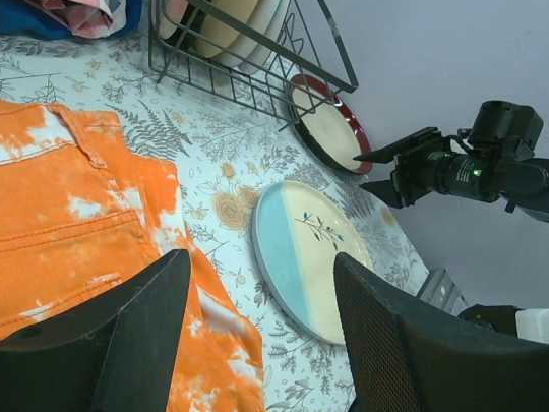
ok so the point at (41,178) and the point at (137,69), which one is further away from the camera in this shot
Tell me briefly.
Probably the point at (137,69).
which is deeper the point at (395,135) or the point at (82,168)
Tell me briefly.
That's the point at (395,135).
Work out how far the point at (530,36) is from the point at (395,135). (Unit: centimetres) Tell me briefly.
My estimate is 23.7 cm.
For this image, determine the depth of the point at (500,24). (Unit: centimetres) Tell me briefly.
Roughly 59.9 cm from the viewpoint.
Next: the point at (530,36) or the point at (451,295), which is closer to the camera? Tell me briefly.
The point at (530,36) sits closer.
